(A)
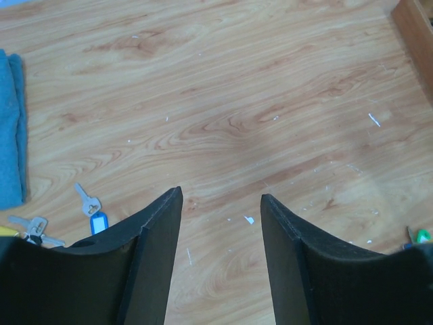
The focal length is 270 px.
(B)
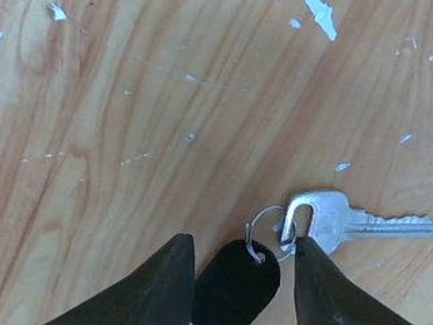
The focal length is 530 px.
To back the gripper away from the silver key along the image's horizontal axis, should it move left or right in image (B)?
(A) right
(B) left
(B) left
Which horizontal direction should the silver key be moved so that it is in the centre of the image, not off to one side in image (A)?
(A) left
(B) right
(B) right
